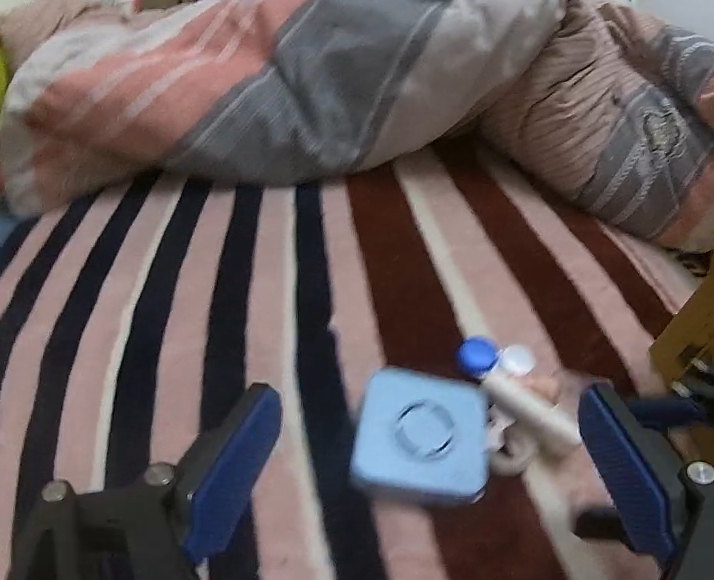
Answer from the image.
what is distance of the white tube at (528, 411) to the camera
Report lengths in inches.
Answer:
10.4
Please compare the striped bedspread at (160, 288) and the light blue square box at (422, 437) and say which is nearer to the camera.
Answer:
light blue square box
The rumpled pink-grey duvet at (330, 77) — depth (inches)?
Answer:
18.5
